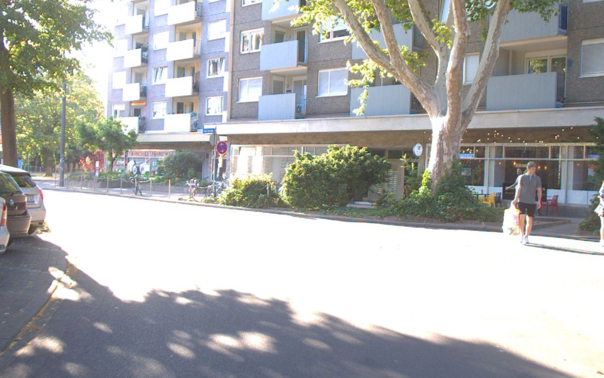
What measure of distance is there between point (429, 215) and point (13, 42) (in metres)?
13.4

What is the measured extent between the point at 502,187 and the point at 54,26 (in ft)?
65.3

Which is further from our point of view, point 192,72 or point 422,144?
point 192,72

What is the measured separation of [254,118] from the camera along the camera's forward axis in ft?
139

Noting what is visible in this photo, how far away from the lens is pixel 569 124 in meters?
27.1

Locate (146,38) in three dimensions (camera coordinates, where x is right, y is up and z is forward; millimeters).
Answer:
(-13767, 12690, 62681)

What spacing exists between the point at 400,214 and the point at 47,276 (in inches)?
616

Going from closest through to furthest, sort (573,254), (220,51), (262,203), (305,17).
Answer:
(573,254)
(305,17)
(262,203)
(220,51)

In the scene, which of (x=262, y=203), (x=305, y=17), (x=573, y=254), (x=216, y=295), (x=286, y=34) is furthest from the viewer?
(x=286, y=34)

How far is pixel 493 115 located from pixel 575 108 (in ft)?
11.3

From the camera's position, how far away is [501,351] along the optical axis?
6.57 metres

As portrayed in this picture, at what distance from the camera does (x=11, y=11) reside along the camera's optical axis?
59.1 ft

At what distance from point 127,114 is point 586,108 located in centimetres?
4495

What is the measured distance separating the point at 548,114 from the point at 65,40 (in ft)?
60.2

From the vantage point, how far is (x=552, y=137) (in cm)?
2902

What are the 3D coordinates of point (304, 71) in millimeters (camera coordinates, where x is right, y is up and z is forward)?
(139, 6323, 40286)

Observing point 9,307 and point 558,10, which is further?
point 558,10

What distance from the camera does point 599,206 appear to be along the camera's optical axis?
16513mm

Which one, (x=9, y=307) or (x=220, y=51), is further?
(x=220, y=51)

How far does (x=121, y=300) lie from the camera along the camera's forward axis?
844 cm

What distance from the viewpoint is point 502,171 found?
3147 centimetres

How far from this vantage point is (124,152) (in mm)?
63295

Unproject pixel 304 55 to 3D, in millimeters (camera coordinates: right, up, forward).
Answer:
(151, 7388, 41203)
